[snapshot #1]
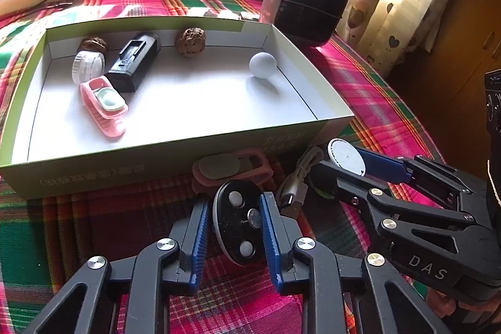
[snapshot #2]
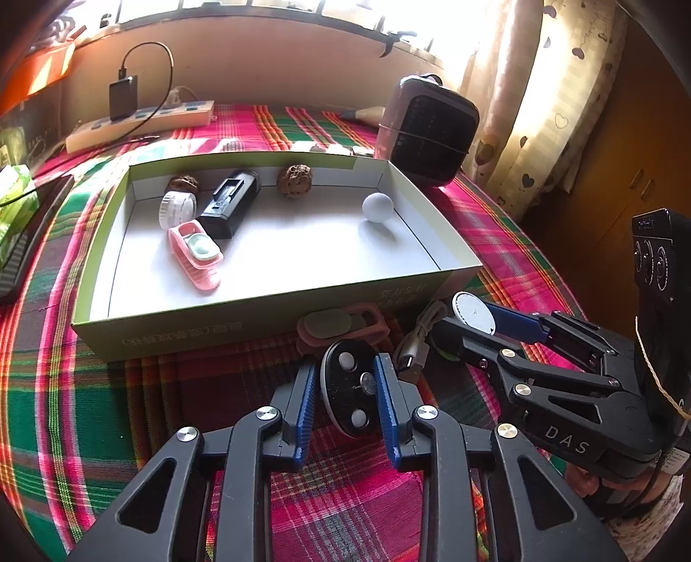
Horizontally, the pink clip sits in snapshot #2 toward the left.
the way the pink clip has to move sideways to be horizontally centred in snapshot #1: right.
